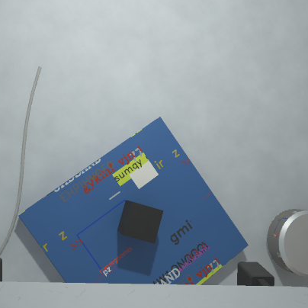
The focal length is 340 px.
which is deeper the cube @ (140, 221) or the can @ (302, 242)
Answer:
the can
Could you estimate how far pixel (264, 153) is from the camera? (Unit: meters)
Answer:
0.491 meters
Please give distance of the box @ (98, 206) from the can @ (302, 242). (Unit: meters)
Answer:
0.264 meters
For this image, determine the depth of the box @ (98, 206). (Unit: meters)
Answer:
0.402 meters
